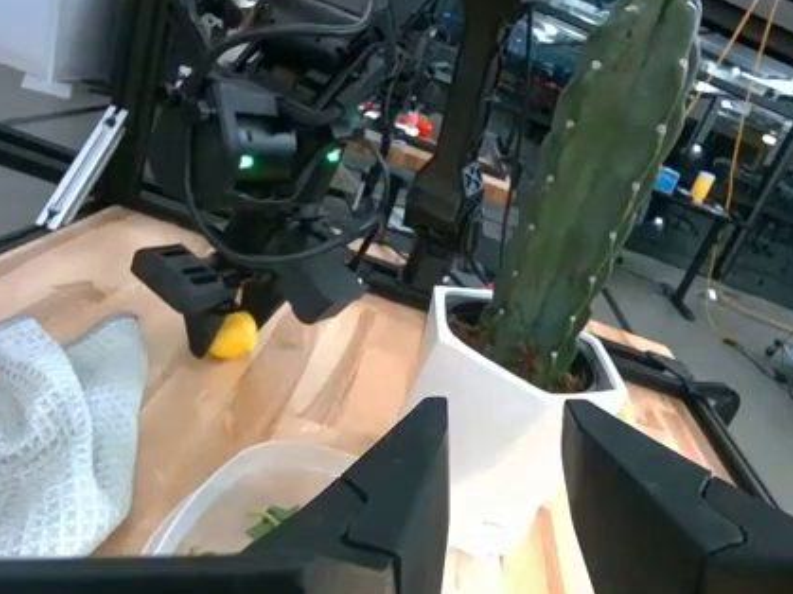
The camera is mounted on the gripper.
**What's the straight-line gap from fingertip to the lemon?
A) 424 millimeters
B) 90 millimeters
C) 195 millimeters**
A) 424 millimeters

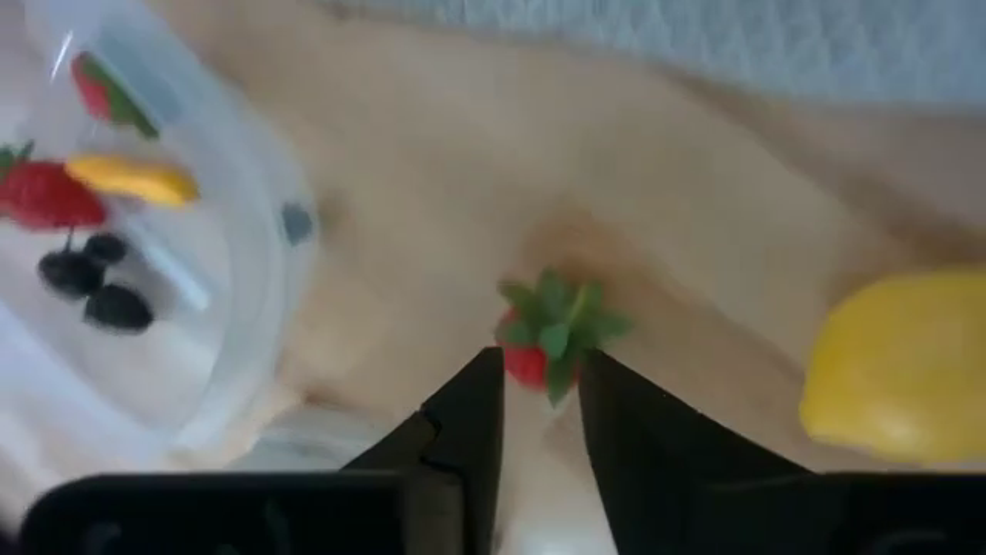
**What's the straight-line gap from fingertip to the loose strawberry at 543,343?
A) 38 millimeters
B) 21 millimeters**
A) 38 millimeters

